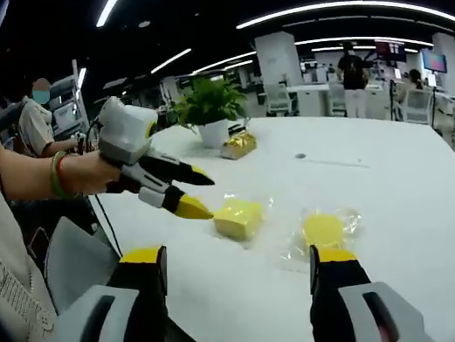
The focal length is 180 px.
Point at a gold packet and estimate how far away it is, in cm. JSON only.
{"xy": [241, 143], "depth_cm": 72.5}
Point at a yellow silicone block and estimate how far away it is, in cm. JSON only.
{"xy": [237, 221], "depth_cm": 34.3}
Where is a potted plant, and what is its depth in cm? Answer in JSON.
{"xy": [206, 106], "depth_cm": 78.0}
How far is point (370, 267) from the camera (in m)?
0.208
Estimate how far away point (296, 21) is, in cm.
379.5
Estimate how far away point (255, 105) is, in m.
4.707
